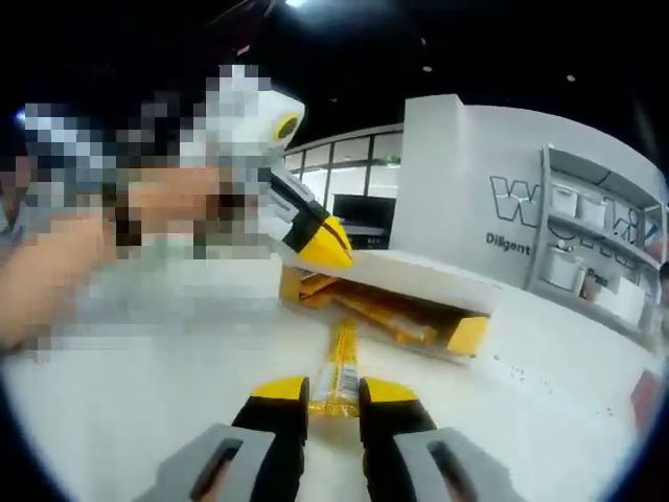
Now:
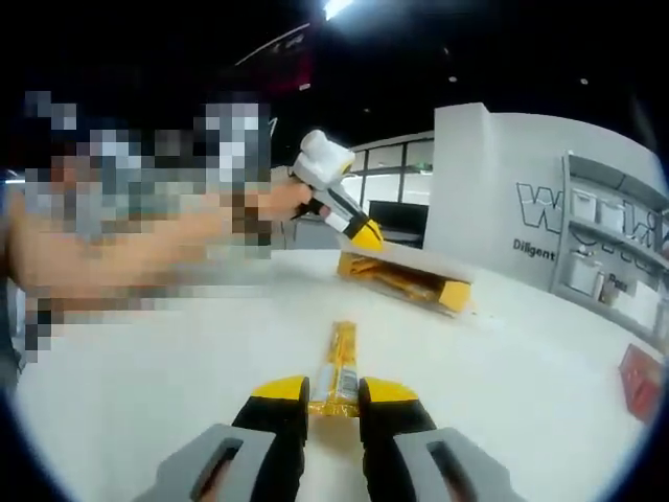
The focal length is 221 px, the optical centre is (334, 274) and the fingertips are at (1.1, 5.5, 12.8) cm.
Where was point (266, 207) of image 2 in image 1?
[142, 207]
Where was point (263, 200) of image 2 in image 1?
[137, 194]
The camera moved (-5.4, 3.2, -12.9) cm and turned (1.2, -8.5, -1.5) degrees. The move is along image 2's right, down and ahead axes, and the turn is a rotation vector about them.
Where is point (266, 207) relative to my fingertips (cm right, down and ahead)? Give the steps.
Match in image 1: (142, 207)
Lens distortion: too large to triangulate
Estimated depth ≈ 30.5 cm
Right of the camera ≈ -10.2 cm
Down from the camera ≈ -9.9 cm
Offset = (right, down, depth) - fingertips = (-10.2, -9.9, 30.5) - (1.1, 5.5, 12.8) = (-11.3, -15.4, 17.7) cm
Would the fingertips close on that exact spot? no
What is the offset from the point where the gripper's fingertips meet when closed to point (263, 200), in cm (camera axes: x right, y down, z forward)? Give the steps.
Match in image 1: (137, 194)
Lens distortion: too large to triangulate
Estimated depth ≈ 29.9 cm
Right of the camera ≈ -10.4 cm
Down from the camera ≈ -10.9 cm
Offset = (right, down, depth) - fingertips = (-10.4, -10.9, 29.9) - (1.1, 5.5, 12.8) = (-11.5, -16.4, 17.1) cm
Would the fingertips close on that exact spot? no
